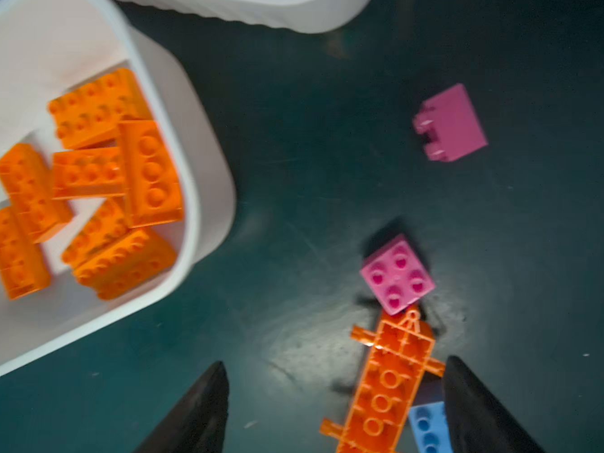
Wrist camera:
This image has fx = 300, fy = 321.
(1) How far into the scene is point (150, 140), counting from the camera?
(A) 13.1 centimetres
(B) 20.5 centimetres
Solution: B
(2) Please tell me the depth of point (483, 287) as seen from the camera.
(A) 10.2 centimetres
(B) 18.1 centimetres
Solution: B
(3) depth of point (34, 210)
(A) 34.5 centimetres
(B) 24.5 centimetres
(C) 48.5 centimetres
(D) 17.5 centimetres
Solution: B
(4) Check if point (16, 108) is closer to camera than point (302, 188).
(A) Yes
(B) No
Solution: B
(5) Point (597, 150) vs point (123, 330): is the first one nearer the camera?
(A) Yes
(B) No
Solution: A
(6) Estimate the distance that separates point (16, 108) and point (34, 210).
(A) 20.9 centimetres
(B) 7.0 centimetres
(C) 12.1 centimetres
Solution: B
